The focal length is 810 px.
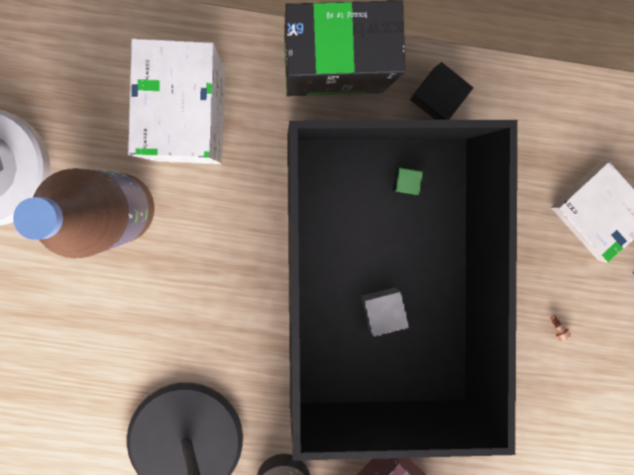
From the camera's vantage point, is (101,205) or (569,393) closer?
(101,205)

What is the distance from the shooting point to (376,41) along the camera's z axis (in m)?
0.71

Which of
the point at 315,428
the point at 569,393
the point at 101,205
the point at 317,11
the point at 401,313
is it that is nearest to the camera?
the point at 101,205

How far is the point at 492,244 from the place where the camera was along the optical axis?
0.77 m

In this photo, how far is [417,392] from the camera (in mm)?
892

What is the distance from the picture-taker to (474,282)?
0.85 m

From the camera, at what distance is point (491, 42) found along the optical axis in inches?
63.26

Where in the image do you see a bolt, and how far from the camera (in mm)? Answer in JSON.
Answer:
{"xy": [560, 330], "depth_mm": 887}

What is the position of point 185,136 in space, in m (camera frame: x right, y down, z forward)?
(-0.114, -0.088, 0.703)

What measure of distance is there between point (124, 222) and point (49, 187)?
7.5cm

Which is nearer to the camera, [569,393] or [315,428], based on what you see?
[315,428]

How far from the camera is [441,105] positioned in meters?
0.83

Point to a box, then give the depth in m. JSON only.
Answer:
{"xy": [343, 47], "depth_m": 0.709}

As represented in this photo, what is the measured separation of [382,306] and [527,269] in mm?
174

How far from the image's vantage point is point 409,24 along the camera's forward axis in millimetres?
1597

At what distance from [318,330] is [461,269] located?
0.17 meters

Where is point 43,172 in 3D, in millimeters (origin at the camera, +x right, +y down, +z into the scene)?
(-280, -66, 830)

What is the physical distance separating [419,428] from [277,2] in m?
1.04

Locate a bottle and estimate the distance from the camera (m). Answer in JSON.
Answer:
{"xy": [85, 212], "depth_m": 0.638}

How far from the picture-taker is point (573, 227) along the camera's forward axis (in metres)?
0.87
